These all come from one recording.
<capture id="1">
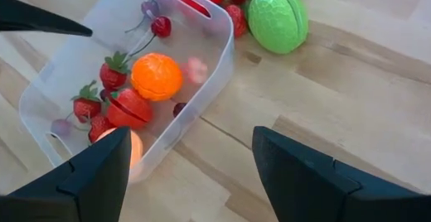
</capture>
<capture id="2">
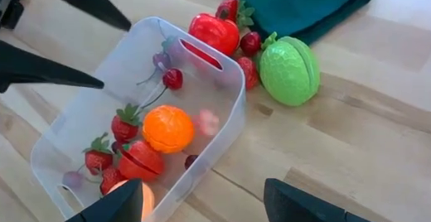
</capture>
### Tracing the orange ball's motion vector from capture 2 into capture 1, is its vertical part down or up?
up

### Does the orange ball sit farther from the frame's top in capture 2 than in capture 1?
yes

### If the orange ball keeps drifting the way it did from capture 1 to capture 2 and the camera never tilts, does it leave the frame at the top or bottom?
bottom

